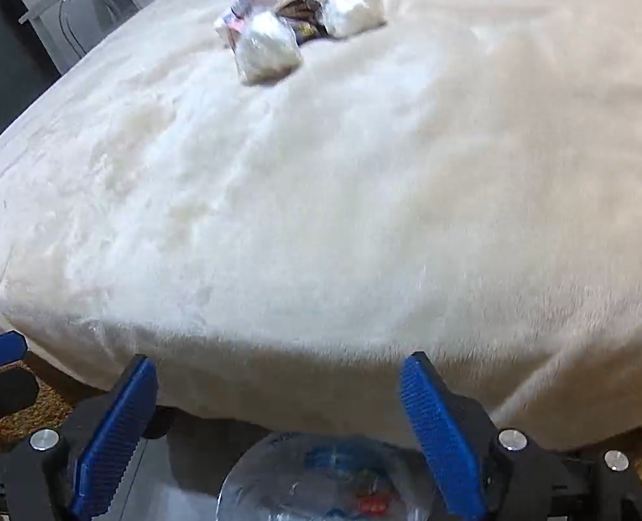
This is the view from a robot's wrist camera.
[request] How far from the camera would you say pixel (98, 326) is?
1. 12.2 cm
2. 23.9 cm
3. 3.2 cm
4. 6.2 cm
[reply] 2.
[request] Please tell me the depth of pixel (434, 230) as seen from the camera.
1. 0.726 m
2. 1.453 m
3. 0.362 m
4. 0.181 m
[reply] 4.
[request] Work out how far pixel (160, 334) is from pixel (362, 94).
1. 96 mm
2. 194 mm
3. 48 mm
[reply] 2.
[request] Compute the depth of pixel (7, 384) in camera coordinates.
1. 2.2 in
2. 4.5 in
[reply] 2.
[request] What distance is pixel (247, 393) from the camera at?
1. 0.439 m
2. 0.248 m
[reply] 2.
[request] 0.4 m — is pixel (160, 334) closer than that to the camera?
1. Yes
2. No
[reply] 1.
